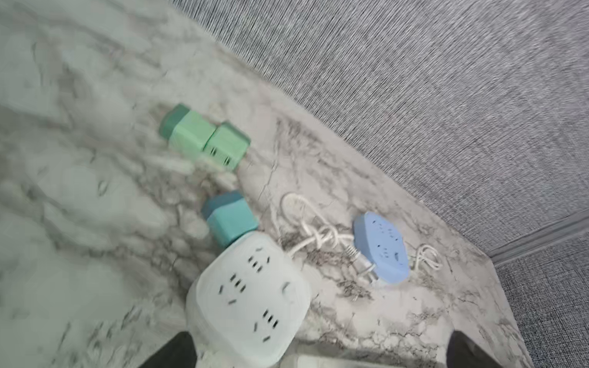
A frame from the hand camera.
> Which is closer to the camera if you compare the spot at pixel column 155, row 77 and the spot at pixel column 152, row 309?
the spot at pixel column 152, row 309
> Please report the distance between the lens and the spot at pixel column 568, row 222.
63.8 centimetres
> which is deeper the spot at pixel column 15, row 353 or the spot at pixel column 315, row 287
the spot at pixel column 315, row 287
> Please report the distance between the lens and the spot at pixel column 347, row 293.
32.2 centimetres
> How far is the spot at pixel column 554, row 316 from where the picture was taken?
58.5 centimetres
